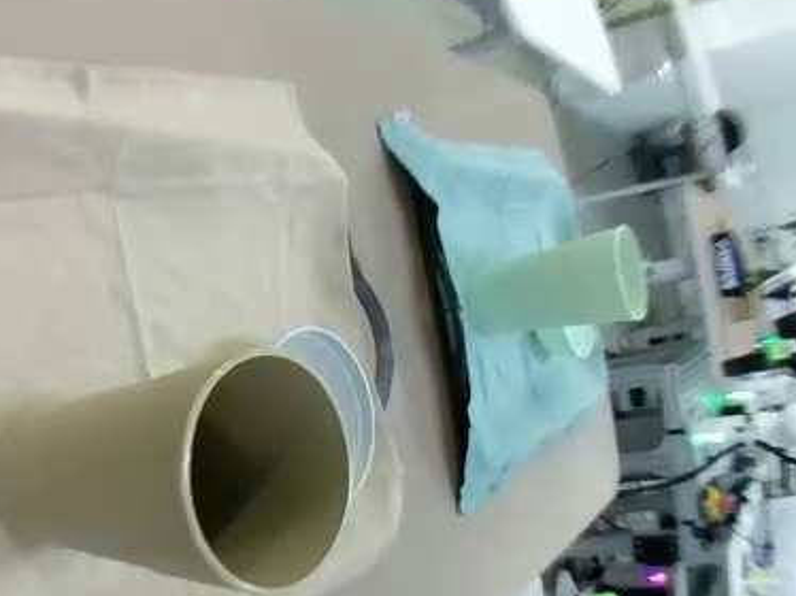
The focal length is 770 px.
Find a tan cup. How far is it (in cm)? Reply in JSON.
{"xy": [175, 471], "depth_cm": 23.4}
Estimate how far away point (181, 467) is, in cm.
23.3
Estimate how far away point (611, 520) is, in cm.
270.0
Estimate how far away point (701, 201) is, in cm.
225.6
